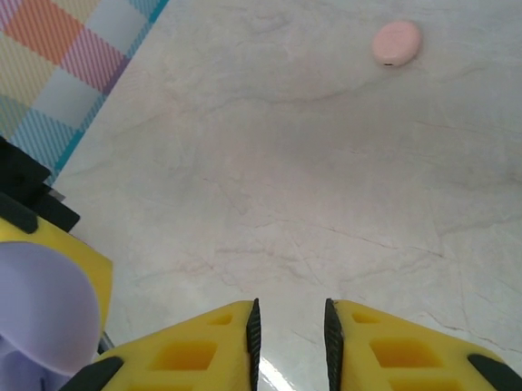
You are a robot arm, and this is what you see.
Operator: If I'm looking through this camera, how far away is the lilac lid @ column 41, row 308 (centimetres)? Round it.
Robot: Roughly 8 cm.
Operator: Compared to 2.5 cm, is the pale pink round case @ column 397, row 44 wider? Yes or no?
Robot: Yes.
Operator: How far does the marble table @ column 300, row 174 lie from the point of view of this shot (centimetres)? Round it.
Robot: Roughly 38 cm.
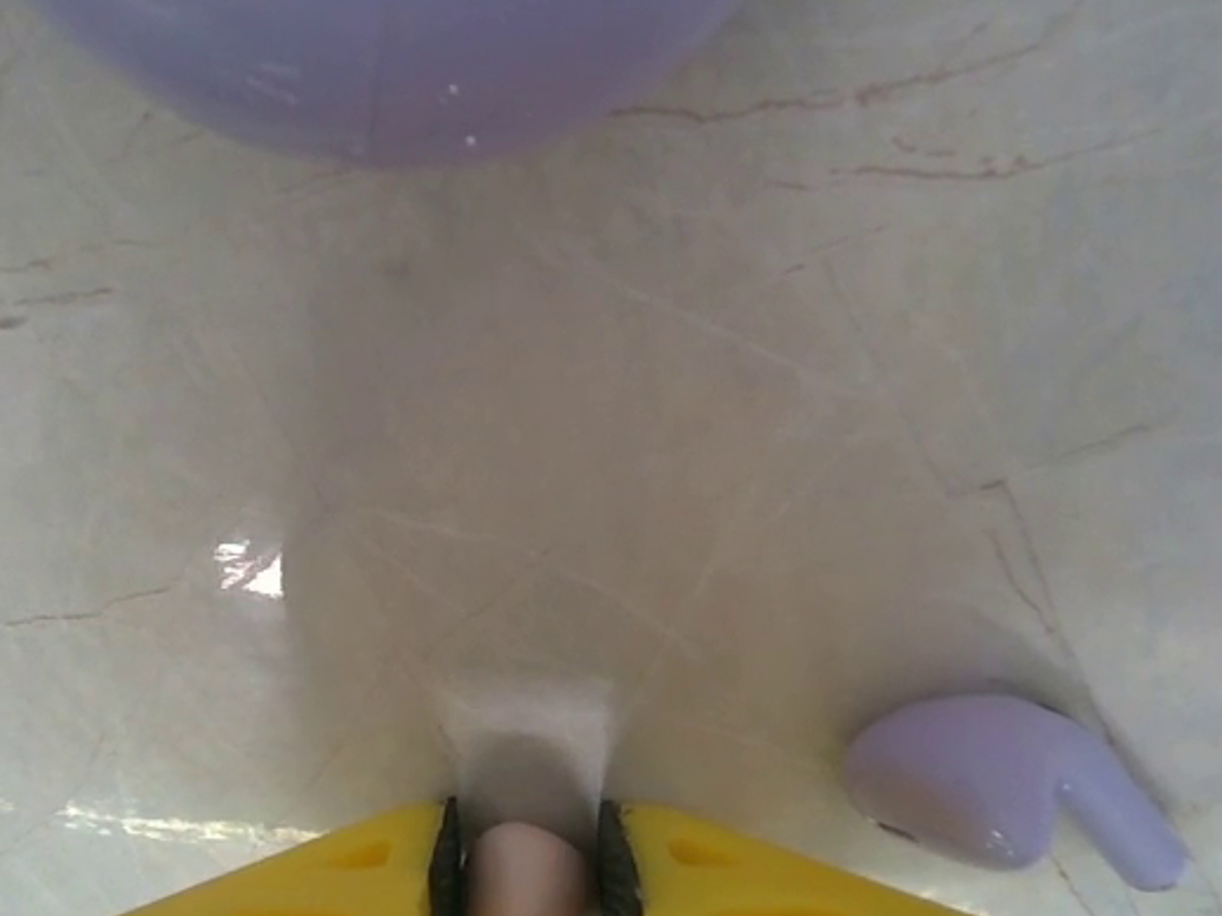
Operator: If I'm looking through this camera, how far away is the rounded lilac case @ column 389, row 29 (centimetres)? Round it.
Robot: Roughly 6 cm.
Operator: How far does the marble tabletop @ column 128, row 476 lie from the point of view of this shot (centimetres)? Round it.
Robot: Roughly 8 cm.
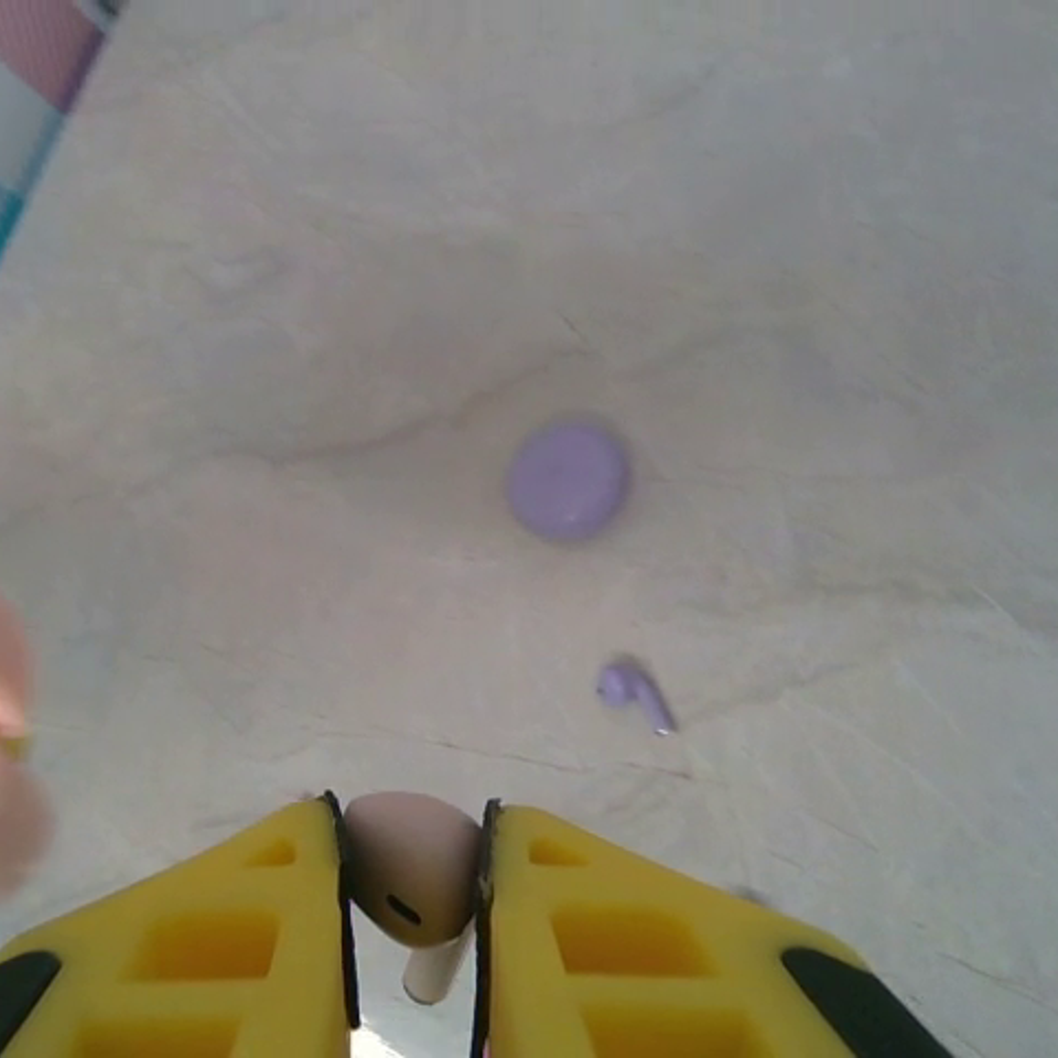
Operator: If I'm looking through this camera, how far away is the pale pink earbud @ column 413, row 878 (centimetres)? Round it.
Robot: Roughly 8 cm.
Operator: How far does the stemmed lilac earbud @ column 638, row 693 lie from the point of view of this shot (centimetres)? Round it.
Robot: Roughly 32 cm.
